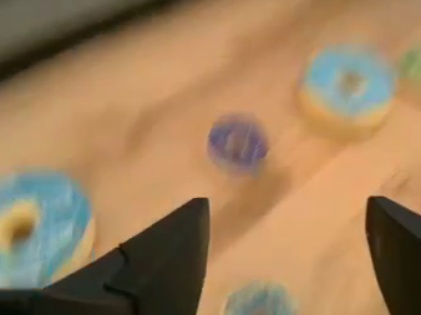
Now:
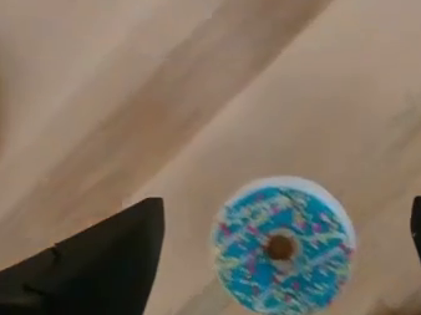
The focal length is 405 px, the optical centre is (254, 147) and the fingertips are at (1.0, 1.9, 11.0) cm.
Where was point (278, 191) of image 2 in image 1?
[260, 285]
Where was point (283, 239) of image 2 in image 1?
out of view
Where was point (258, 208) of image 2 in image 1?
[248, 294]
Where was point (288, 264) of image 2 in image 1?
out of view
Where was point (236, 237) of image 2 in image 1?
[235, 311]
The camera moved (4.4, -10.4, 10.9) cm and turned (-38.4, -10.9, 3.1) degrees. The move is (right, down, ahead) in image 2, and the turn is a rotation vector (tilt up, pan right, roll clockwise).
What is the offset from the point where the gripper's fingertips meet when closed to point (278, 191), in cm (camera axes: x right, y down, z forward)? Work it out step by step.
Match in image 1: (260, 285)
Lens distortion: small
Without the rotation = (260, 285) rotated by (38.4, 10.9, -3.1) degrees = (341, -1)
Shift in y = -1 - 191 = -192 px
Pixels from centre = -1 - 147 = -148 px
Depth = (focal length * move down - pixels from centre * move ahead) / shift = (405 * (-10.4) - (-148) * 10.9) / (-192) = (-4212 - (-1613.2)) / (-192) = -2598.8 / (-192) = 13.5 cm
Right of the camera = (x - centre x) * depth / focal length = (278 - 254) * 13.5 / 405 = 0.8 cm
Down from the camera = (y - centre y) * depth / focal length = (191 - 147) * 13.5 / 405 = 1.5 cm
Offset = (right, down, depth) - fingertips = (0.8, 1.5, 13.5) - (1.0, 1.9, 11.0) = (-0.2, -0.4, 2.5) cm
Is that point where the fingertips would close? no
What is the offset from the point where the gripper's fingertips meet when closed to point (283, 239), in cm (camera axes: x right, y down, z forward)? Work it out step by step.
Match in image 1: out of view, so can't triangulate
Depth: about 13.4 cm
Right of the camera = (x - centre x) * depth / focal length = (283 - 254) * 13.4 / 405 = 1.0 cm
Down from the camera = (y - centre y) * depth / focal length = (239 - 147) * 13.4 / 405 = 3.0 cm
Offset = (right, down, depth) - fingertips = (1.0, 3.0, 13.4) - (1.0, 1.9, 11.0) = (0.0, 1.1, 2.4) cm
Is that point where the fingertips would close? no
